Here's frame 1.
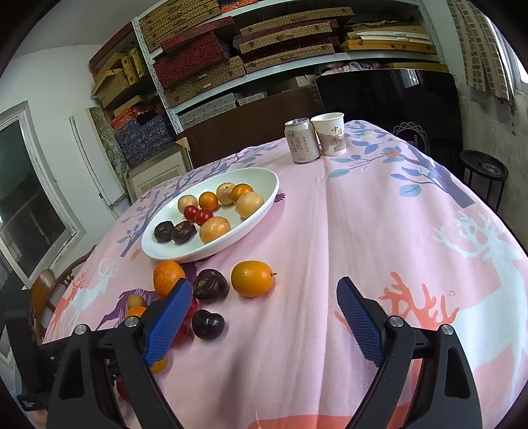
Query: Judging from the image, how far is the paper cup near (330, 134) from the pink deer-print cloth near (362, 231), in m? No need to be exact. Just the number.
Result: 0.25
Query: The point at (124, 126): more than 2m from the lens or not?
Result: No.
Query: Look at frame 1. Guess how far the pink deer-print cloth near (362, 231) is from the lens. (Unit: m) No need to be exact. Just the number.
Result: 0.20
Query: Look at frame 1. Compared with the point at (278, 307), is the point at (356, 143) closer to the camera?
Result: No.
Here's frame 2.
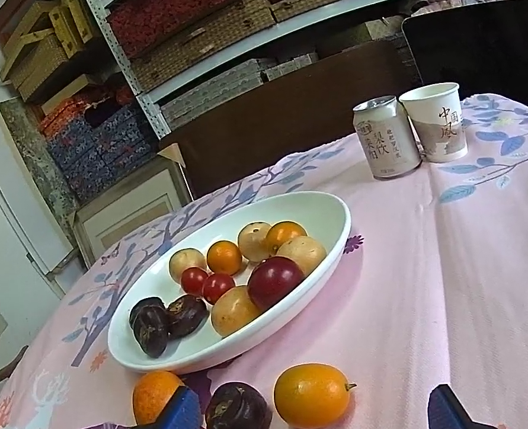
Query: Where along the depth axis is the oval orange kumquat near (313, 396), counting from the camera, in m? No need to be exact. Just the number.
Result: 0.16
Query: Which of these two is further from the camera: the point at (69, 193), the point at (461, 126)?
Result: point at (69, 193)
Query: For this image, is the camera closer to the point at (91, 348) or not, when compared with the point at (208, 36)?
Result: Yes.
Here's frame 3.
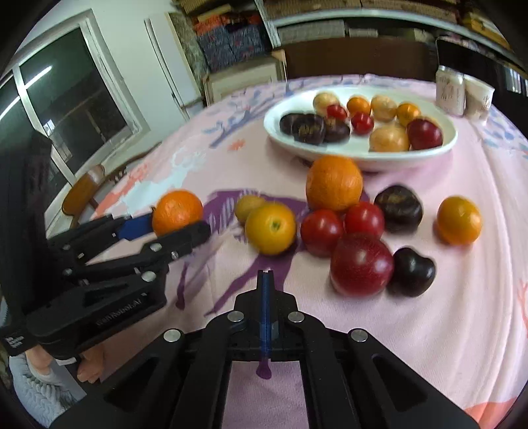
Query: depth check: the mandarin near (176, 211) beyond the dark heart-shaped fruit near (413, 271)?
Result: Yes.
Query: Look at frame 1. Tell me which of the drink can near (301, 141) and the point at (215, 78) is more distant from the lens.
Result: point at (215, 78)
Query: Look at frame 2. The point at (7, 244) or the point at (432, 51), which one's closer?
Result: point at (432, 51)
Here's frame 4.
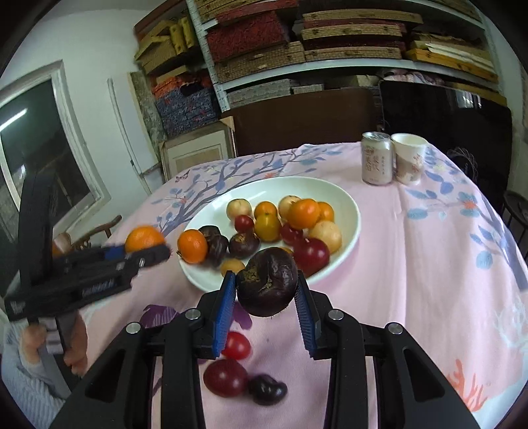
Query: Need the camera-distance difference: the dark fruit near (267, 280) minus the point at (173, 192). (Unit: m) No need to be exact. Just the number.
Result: -0.44
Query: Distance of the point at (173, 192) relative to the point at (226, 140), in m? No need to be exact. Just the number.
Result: 0.73
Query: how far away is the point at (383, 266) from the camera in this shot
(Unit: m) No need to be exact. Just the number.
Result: 0.21
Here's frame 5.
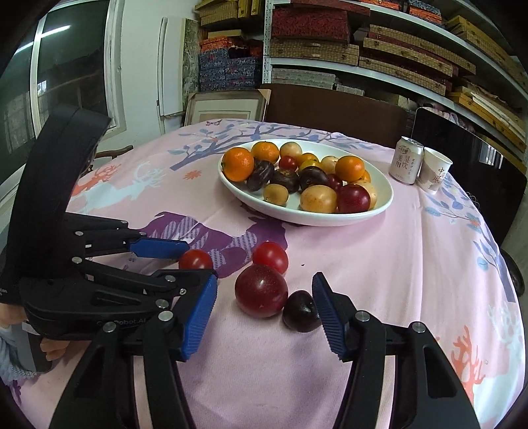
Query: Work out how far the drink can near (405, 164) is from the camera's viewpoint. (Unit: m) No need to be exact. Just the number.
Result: 0.32
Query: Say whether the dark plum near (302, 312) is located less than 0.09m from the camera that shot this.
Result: No.
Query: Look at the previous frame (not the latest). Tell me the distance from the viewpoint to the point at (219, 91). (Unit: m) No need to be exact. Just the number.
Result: 1.04
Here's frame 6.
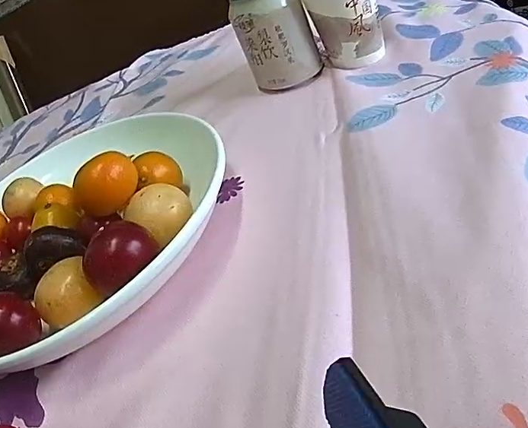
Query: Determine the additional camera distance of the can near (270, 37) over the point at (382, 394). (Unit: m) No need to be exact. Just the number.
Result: 0.20
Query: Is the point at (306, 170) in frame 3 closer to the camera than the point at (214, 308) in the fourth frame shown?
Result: No.
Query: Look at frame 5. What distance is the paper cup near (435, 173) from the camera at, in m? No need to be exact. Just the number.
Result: 0.29
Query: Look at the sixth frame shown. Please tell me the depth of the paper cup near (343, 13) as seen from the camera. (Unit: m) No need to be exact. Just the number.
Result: 0.35
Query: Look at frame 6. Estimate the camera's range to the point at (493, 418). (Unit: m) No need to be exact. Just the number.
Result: 0.14
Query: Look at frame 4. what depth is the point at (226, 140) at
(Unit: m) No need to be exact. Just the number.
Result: 1.15
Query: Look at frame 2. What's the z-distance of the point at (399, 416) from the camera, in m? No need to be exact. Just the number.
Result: 0.15
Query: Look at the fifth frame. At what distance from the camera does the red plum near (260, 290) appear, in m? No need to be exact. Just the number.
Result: 0.13
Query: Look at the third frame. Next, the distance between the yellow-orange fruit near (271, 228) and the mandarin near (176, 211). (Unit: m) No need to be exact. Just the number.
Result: 0.07
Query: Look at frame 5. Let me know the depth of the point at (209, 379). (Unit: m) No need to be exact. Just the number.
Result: 0.10
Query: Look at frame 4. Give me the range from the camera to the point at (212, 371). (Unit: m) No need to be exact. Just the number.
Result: 0.13
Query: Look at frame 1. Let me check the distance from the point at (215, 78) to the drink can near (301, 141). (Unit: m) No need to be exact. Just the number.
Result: 0.95
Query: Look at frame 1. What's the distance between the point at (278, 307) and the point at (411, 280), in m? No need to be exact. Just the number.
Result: 0.12
